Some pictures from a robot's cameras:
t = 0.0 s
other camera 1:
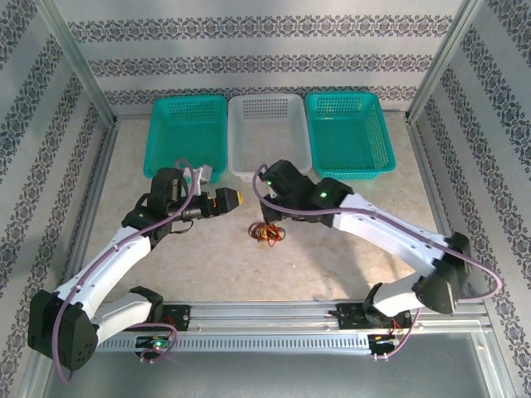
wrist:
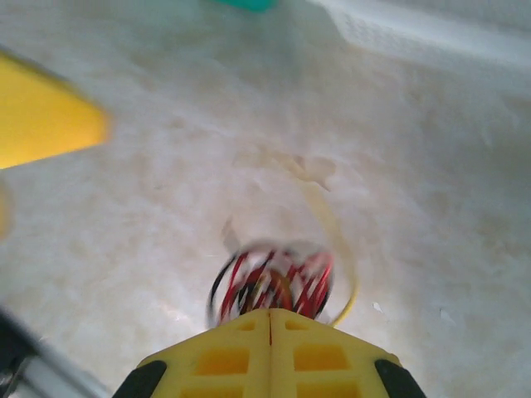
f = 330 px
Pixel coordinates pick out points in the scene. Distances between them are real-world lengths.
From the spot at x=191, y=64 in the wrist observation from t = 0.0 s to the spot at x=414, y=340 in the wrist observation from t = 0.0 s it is 33.2 cm.
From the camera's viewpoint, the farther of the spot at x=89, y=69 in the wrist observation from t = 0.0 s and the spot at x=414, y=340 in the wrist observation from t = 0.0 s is the spot at x=89, y=69 in the wrist observation from t = 0.0 s.
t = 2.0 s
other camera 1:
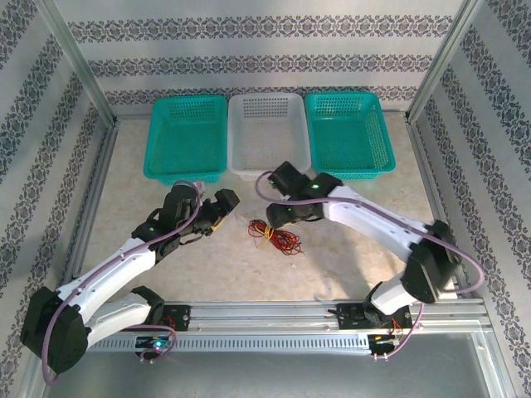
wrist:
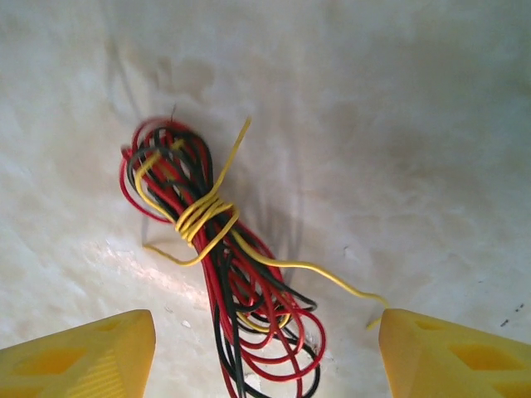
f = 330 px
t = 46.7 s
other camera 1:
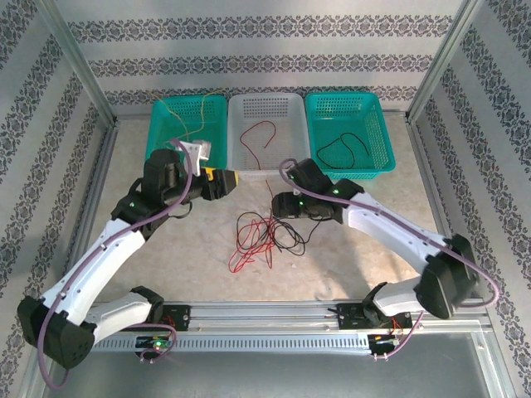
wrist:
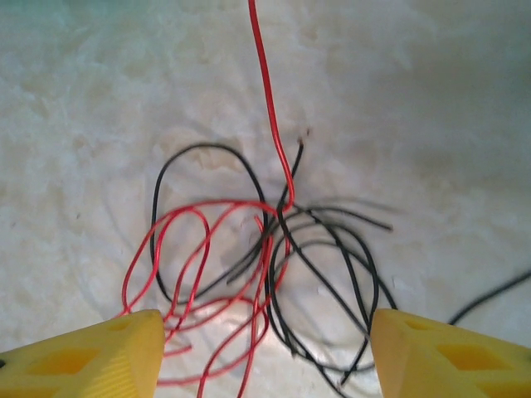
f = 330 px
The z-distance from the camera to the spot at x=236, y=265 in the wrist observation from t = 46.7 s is 25.1 cm.
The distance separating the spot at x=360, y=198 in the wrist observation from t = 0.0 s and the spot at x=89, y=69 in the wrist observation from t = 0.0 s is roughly 32.9 cm.
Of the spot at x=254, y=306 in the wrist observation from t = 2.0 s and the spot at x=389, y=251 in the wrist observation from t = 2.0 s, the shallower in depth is the spot at x=254, y=306 in the wrist observation from t = 2.0 s.
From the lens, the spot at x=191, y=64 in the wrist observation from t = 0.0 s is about 33.9 cm away.
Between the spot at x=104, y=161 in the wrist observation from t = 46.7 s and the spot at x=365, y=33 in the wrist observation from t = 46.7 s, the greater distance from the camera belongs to the spot at x=104, y=161 in the wrist observation from t = 46.7 s.
